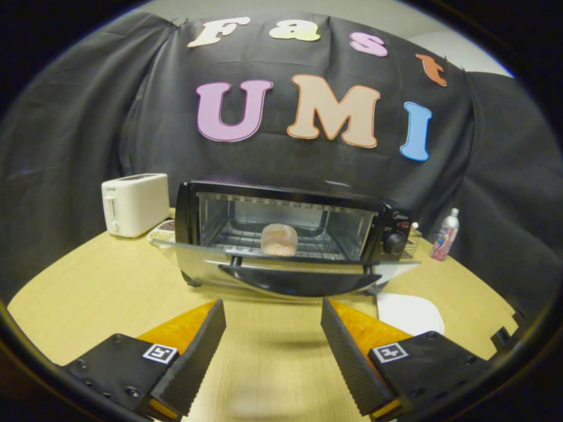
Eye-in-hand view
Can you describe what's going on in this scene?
A two-fingered gripper is facing a black toaster oven with its door open and a small round, pale item inside, on a light wooden table. A white toaster, a bottle and a white plate-like item are also on the table. Behind them hangs a black curtain with colourful letters spelling "Fast UMI".
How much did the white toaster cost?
I can't tell its price from the photo.
Between the point at (240, 97) and the pink-labelled bottle seen at (445, 235), what's closest to the camera?
The pink-labelled bottle seen at (445, 235) is closer.
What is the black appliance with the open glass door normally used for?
Toasting, baking or heating food.
